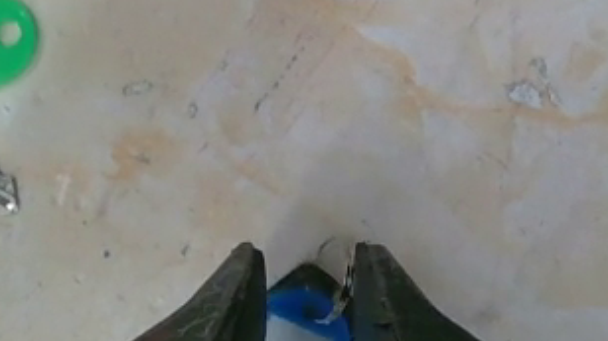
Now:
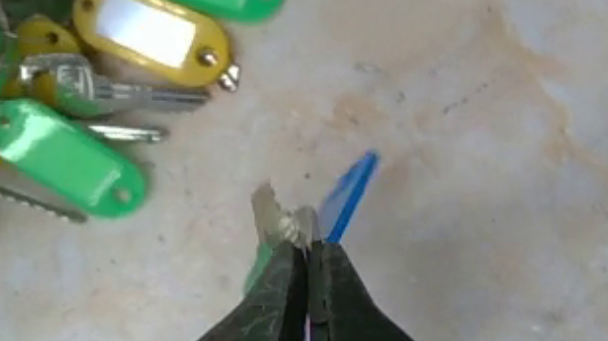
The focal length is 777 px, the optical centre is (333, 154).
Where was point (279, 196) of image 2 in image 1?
[77, 294]
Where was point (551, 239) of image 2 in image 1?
[446, 219]
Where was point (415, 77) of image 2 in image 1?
[204, 79]
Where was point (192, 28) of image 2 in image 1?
out of view
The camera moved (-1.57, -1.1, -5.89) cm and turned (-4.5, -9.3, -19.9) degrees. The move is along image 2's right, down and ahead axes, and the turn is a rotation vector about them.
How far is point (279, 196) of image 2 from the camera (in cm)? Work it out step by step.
Match in image 1: (77, 294)
Lens distortion: small
Corrected for the turn = (77, 294) rotated by (4.5, 9.3, 19.9) degrees = (190, 159)
Disparity in x = 190 - 279 = -89 px
Pixels from centre = 190 - 333 = -143 px
Depth = (focal length * move right - pixels from centre * move ahead) / disparity = (777 * (-1.57) - (-143) * (-5.89)) / (-89) = (-1219.89 - 842.27) / (-89) = -2062.16 / (-89) = 23.2 cm
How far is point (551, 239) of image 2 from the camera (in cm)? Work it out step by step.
Match in image 1: (446, 219)
Lens distortion: small
Corrected for the turn = (446, 219) rotated by (4.5, 9.3, 19.9) degrees = (556, 218)
Disparity in y = 218 - 239 = -21 px
Pixels from centre = 218 - 154 = 64 px
Depth = (focal length * move down - pixels from centre * move ahead) / disparity = (777 * (-1.1) - 64 * (-5.89)) / (-21) = (-854.7 - (-376.96)) / (-21) = -477.74 / (-21) = 22.7 cm
